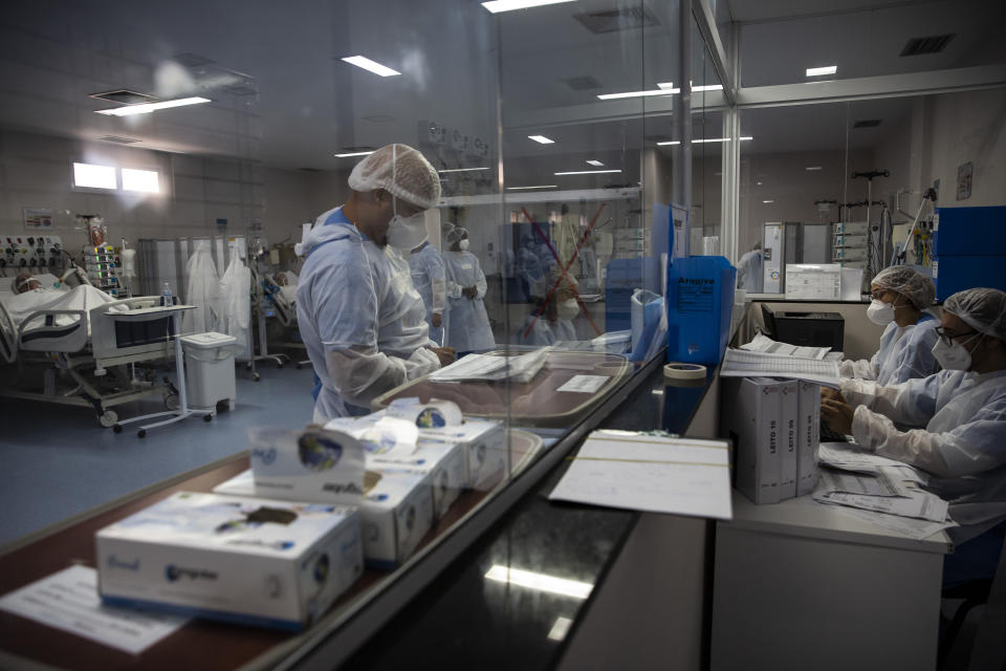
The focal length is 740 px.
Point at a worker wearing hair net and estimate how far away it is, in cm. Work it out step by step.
Position in the image: (368, 285)
Edges: (345, 415), (391, 145)
Apparent size = sqrt((391 - 345)^2 + (415 - 145)^2) = 274 px
True size: about 85.8 cm
Depth = focal length * true size / apparent size = 740 * 85.8 / 274 = 231.7 cm
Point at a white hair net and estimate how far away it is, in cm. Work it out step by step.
Position in the image: (398, 175)
Edges: (356, 165), (439, 186)
Apparent size = sqrt((439 - 356)^2 + (186 - 165)^2) = 86 px
True size: about 25.8 cm
Depth = focal length * true size / apparent size = 740 * 25.8 / 86 = 222.0 cm
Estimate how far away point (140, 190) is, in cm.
163.7
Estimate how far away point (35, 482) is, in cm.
144.3
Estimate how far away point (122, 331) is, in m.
1.740
